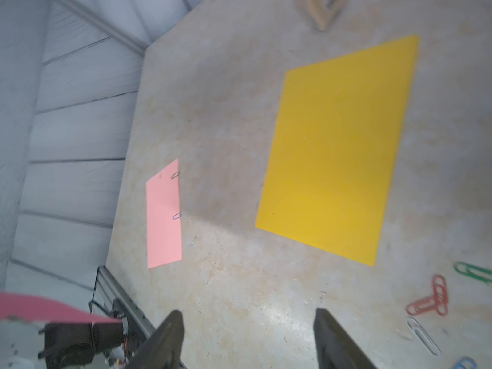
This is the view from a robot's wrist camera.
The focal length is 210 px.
Operator: Which way should the gripper move sideways to bump into the green clip at [482, 274], left or right, from the camera's view?
1) left 2) right
Robot: 2
Operator: Imagine arms parked at each side of the frame. Which arm, right or left, would need to stretch less to reach the green clip at [482, 274]?
1) right 2) left
Robot: 1
Operator: If the image were spun half a turn in its own plane, would the silver clip at [423, 335] lie to the right or left of the dark clip at [175, 175]?
1) right 2) left
Robot: 2
Operator: Slicing the image top to bottom at a point between the dark clip at [175, 175] and the silver clip at [423, 335], would the silver clip at [423, 335] be in the right or left half?
1) left 2) right
Robot: 2
